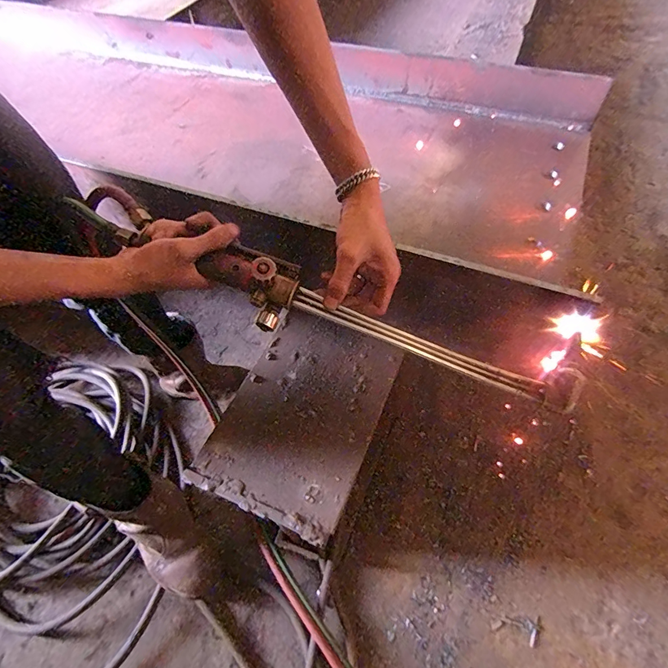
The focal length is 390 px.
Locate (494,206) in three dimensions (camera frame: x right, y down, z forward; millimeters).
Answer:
(250, -198, 610)

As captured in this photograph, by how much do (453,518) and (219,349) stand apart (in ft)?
2.29

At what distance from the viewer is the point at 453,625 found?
705mm

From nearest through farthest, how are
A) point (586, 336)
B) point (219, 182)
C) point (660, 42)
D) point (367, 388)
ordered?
point (586, 336)
point (367, 388)
point (219, 182)
point (660, 42)

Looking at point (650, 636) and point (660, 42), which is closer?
point (650, 636)

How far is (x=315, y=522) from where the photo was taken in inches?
17.85

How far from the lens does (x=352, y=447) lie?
19.98 inches

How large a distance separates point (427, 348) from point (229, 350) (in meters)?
0.75

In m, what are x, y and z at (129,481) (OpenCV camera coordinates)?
(-0.329, 0.237, 0.628)

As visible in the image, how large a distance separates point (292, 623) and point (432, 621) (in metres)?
0.26

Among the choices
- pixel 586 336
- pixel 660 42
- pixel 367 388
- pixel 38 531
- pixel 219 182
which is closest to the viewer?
pixel 586 336

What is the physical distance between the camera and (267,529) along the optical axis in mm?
767

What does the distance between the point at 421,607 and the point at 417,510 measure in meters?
0.17

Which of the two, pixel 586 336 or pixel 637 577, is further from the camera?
pixel 637 577

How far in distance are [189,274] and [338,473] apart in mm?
294

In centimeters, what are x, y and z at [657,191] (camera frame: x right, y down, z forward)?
(108.0, -47.7, 130.4)

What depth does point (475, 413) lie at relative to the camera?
920 mm

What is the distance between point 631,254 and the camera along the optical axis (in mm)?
1178

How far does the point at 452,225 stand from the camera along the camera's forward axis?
593 mm

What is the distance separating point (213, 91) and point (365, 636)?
1.15m

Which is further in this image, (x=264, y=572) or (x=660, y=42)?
(x=660, y=42)

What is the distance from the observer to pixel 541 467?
85.1 centimetres

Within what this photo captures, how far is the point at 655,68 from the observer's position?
5.956 ft
